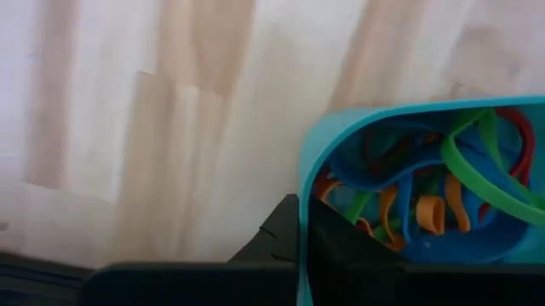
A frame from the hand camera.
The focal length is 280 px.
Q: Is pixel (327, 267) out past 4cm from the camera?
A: Yes
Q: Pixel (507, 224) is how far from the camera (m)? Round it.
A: 0.14m
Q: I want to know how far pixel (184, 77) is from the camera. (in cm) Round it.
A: 12cm
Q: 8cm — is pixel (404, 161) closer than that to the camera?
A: No
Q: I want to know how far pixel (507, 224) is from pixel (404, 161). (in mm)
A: 66mm
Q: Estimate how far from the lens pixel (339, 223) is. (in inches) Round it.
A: 3in
